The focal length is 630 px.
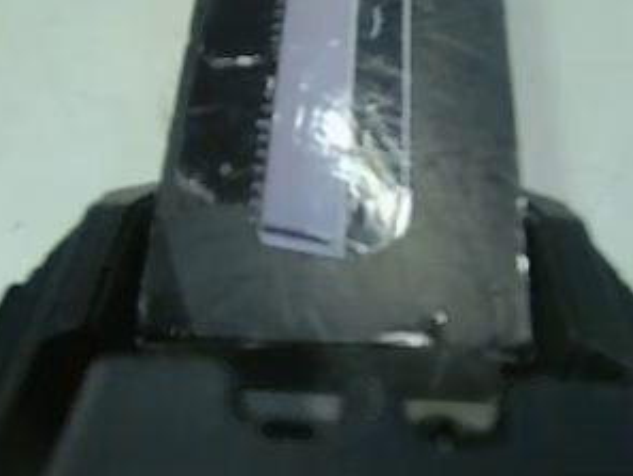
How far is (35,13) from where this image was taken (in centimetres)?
31.3

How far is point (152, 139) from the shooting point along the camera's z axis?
28.4 centimetres

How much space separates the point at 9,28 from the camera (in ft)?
1.022

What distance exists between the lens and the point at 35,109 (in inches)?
11.59

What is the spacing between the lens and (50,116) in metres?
0.292

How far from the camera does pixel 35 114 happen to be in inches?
11.55

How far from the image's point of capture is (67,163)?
11.15 inches
